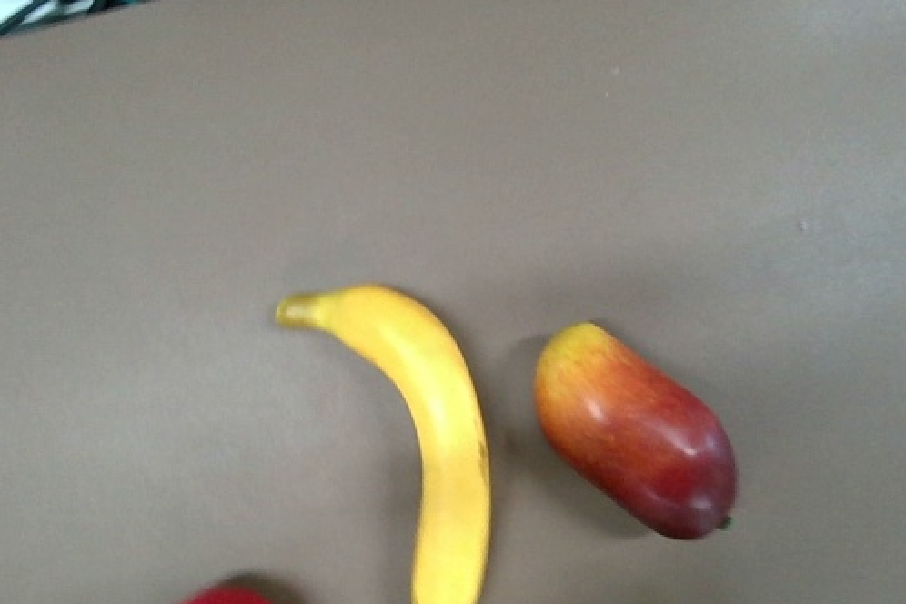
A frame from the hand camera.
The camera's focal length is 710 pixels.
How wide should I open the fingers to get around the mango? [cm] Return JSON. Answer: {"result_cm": 6.2}
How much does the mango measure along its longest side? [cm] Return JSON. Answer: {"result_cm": 11.7}
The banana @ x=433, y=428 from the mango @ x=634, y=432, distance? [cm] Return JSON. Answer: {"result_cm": 9.3}
